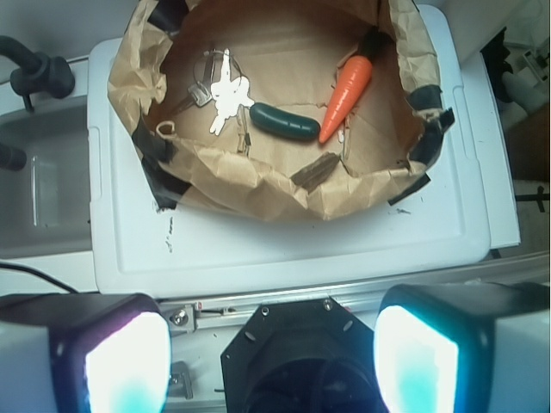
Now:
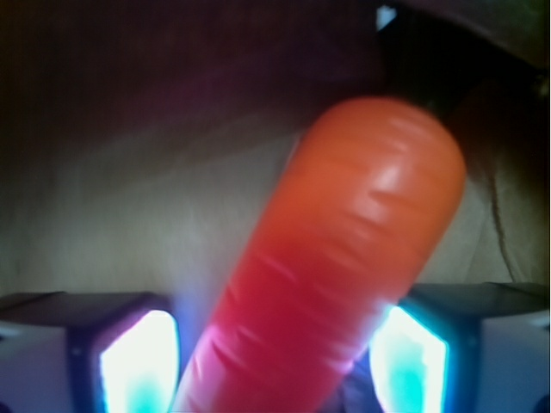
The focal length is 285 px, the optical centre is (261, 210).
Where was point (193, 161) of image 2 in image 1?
[321, 47]
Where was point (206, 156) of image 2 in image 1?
[324, 47]
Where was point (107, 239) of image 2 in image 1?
[299, 59]
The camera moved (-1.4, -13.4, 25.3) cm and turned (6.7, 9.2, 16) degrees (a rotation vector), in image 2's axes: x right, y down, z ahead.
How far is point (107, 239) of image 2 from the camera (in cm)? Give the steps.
In image 1: (299, 59)
Lens distortion: small
With the camera's turn undone = (299, 59) rotated by (-6.7, -9.2, -16) degrees = (216, 101)
Disparity in y = 101 - 239 = -138 px
Pixels from centre = 101 - 210 = -109 px
Depth = (focal length · move down - pixels from centre · move ahead) / disparity = (285 · (-13.4) - (-109) · 25.3) / (-138) = (-3819 - (-2757.7)) / (-138) = -1061.3 / (-138) = 7.7 cm
